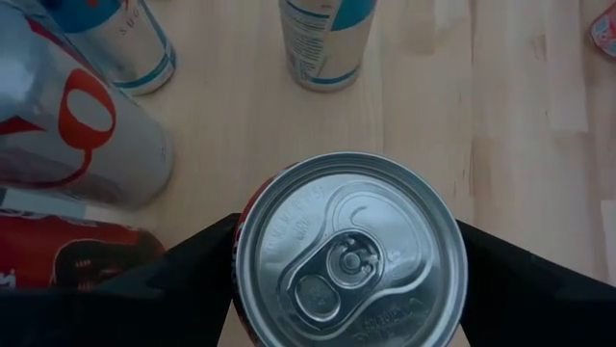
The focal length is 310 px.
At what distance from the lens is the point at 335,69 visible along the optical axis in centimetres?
19.0

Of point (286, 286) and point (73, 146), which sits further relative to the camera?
point (73, 146)

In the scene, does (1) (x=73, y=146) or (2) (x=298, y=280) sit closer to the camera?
(2) (x=298, y=280)

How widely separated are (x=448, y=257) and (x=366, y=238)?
0.064 feet

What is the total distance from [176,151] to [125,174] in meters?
0.050

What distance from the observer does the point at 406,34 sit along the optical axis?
1.283 feet

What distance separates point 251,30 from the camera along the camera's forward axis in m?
0.227

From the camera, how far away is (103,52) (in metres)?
0.173

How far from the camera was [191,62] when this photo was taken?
8.74 inches

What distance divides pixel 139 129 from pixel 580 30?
20.11 inches

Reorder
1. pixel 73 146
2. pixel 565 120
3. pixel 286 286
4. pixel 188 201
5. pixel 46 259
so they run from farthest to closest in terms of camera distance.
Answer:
1. pixel 565 120
2. pixel 188 201
3. pixel 73 146
4. pixel 46 259
5. pixel 286 286

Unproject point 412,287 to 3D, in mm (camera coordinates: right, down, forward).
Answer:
(23, 25, 69)

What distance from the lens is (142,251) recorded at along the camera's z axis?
157 mm

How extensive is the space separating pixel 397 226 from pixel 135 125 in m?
0.142

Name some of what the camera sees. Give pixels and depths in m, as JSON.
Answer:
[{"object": "silver can", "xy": [66, 125], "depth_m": 0.115}, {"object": "red cola can", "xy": [351, 255], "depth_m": 0.070}]

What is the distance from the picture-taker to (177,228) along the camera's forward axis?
0.194 meters

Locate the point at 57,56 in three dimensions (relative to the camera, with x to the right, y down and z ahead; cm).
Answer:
(-9.1, -4.3, 11.1)

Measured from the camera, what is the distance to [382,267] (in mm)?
70
